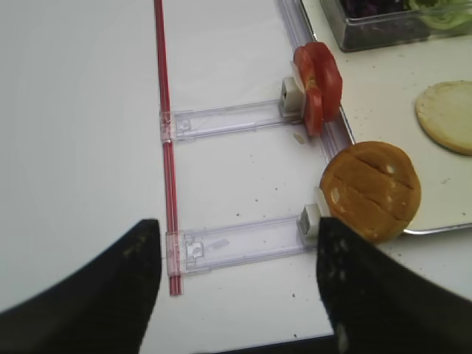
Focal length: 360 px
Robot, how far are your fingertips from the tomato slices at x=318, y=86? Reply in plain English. The gap between the jaw tips and the tomato slices at x=318, y=86 is about 25.2 cm.
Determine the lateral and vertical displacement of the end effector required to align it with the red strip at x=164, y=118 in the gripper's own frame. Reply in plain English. To center the red strip at x=164, y=118 on the tool axis, the gripper moves 7.9 cm left and 3.4 cm down.
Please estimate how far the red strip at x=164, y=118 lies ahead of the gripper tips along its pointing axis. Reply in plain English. The approach depth from the fingertips to the red strip at x=164, y=118 is about 28.9 cm.
